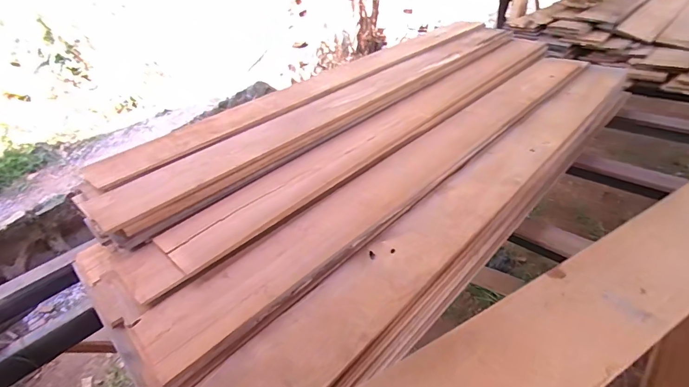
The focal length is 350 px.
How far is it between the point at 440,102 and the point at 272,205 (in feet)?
2.973

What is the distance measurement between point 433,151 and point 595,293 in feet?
2.252

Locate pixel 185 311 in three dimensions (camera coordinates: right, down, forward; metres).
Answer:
(-0.352, 0.262, 0.783)

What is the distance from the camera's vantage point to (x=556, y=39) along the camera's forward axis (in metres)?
2.207

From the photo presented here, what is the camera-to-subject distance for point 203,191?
105.9 cm

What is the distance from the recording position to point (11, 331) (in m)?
1.952

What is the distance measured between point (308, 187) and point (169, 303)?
0.490 meters

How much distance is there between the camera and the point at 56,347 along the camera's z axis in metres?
1.124

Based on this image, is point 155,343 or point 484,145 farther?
point 484,145

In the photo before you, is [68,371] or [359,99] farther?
[68,371]

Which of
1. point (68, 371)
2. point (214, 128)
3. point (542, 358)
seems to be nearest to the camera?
point (542, 358)

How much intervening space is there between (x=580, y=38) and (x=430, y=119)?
1.561 m

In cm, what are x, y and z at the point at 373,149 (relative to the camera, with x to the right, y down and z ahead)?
(10.4, -15.7, 124.6)

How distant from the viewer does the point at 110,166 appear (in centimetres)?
116.5

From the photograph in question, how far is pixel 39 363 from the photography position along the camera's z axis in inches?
43.30

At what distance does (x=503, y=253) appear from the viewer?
2069 millimetres

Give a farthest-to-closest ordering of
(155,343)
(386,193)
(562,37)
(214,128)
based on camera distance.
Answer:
(562,37)
(214,128)
(386,193)
(155,343)

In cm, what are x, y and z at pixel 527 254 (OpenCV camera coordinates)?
(108.1, 35.9, 208.9)

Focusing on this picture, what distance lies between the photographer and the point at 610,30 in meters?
2.219

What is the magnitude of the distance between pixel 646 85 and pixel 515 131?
1151mm

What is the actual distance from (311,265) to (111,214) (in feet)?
1.929

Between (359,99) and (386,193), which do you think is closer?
(386,193)

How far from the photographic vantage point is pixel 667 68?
1.932 m
